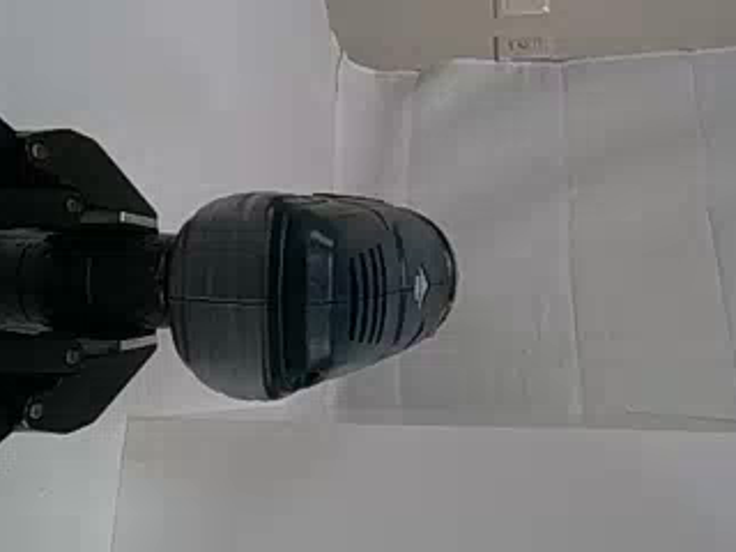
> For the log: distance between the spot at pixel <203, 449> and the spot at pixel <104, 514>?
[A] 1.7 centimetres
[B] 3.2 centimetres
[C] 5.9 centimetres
[C] 5.9 centimetres
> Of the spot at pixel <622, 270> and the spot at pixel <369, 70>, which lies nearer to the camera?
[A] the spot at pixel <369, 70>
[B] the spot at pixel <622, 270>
[B] the spot at pixel <622, 270>
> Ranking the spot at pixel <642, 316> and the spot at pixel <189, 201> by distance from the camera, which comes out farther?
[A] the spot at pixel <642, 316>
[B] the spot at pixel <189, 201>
[A] the spot at pixel <642, 316>
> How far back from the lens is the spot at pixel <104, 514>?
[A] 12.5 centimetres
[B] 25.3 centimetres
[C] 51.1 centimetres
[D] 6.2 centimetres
[B] 25.3 centimetres
